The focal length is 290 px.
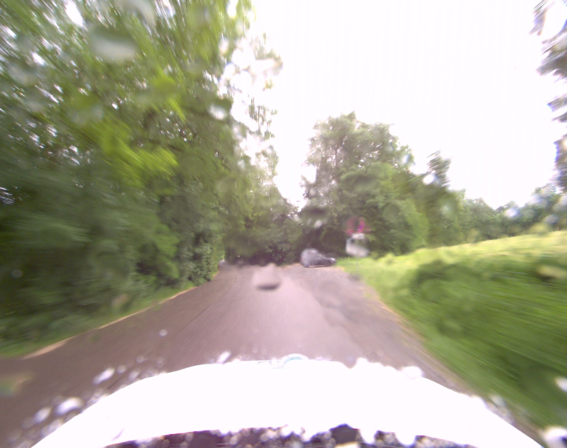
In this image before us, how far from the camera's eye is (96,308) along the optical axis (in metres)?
8.49

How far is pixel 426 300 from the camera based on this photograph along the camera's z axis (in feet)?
23.2

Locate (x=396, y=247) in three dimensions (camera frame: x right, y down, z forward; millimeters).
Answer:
(14085, 3032, 36462)

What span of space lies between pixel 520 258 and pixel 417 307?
3268 mm

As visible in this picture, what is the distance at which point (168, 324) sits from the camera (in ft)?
21.4

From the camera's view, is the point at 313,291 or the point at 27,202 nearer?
the point at 27,202

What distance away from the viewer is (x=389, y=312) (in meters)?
7.02

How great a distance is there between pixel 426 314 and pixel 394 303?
2.05m

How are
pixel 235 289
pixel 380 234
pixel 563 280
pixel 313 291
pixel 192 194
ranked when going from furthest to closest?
1. pixel 380 234
2. pixel 192 194
3. pixel 235 289
4. pixel 313 291
5. pixel 563 280

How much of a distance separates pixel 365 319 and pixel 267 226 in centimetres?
4229

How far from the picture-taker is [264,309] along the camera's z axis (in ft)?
25.0

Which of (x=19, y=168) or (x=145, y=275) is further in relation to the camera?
(x=145, y=275)

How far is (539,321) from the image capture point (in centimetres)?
379

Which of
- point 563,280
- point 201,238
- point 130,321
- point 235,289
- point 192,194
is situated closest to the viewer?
point 563,280

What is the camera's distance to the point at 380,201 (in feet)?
117

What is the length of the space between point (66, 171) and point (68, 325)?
11.0ft

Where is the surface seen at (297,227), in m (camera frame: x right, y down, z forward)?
(2.00, 0.59, 43.50)

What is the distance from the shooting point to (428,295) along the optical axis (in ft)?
25.3

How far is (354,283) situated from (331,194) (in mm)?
22945

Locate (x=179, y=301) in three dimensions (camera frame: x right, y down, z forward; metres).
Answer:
(-4.03, 2.96, 10.88)

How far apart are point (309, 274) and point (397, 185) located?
1122 centimetres

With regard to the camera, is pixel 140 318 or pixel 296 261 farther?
pixel 296 261

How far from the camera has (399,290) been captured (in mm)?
9031
